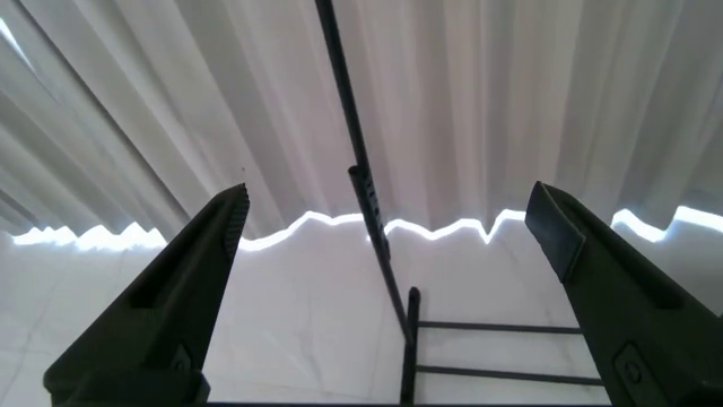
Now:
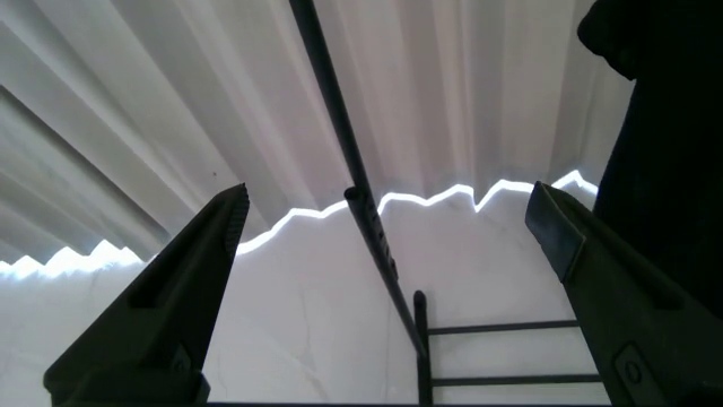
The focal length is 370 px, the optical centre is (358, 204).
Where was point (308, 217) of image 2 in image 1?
[321, 222]
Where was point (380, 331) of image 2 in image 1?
[376, 322]
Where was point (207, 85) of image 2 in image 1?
[245, 87]
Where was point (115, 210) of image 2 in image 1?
[151, 193]
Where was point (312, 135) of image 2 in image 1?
[331, 139]
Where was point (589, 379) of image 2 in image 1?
[570, 380]
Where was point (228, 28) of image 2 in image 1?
[269, 40]
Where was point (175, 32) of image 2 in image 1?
[224, 40]
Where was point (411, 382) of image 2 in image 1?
[397, 367]
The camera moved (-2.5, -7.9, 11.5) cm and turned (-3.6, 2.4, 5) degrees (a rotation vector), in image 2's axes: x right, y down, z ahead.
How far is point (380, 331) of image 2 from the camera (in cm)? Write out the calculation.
Match in image 1: (376, 322)
Lens distortion: small
Corrected for the turn = (376, 322) rotated by (3.6, -2.4, -5) degrees = (369, 295)
Shift in y = 295 − 331 = -36 px
Pixels from centre = 295 − 204 = 91 px
Depth = (focal length × move down − pixels from centre × move ahead) / shift = (370 × (-7.9) − 91 × 11.5) / (-36) = (-2923 − 1046.5) / (-36) = -3969.5 / (-36) = 110.3 cm
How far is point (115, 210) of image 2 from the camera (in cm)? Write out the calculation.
Match in image 1: (151, 193)
Lens distortion: small
Corrected for the turn = (151, 193) rotated by (3.6, -2.4, -5) degrees = (128, 188)
Shift in y = 188 − 210 = -22 px
Pixels from centre = 188 − 204 = -16 px
Depth = (focal length × move down − pixels from centre × move ahead) / shift = (370 × (-7.9) − (-16) × 11.5) / (-22) = (-2923 − (-184)) / (-22) = -2739 / (-22) = 124.5 cm
